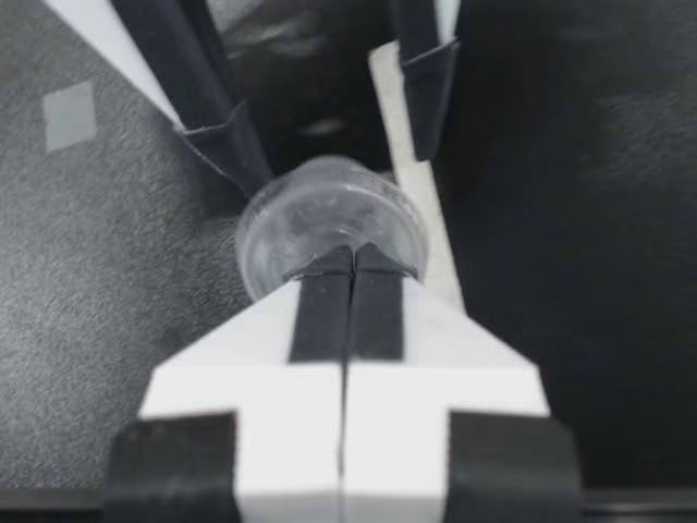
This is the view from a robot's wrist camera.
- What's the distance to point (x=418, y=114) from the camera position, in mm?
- 163 millimetres
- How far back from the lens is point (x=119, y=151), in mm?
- 226 millimetres
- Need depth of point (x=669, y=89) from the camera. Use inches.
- 7 inches
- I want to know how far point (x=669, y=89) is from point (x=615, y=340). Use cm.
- 7 centimetres
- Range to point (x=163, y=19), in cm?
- 13 centimetres
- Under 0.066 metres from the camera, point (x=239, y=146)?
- no
